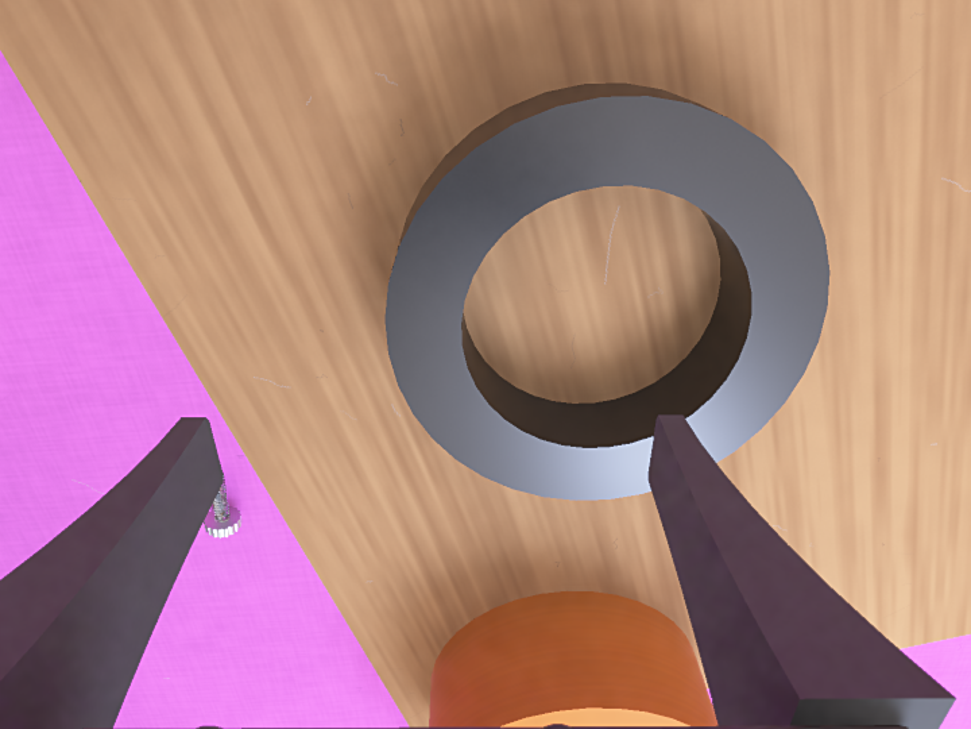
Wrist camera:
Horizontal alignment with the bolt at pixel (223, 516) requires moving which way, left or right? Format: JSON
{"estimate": "left"}
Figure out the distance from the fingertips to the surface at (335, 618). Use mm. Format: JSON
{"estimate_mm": 161}
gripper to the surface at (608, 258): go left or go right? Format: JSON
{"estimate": "right"}
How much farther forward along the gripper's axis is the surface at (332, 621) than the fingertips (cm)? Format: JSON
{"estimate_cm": 6.9}
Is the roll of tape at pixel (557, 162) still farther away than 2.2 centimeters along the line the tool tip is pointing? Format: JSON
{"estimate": true}
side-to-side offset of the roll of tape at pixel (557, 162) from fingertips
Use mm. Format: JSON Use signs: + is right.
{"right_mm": 27}
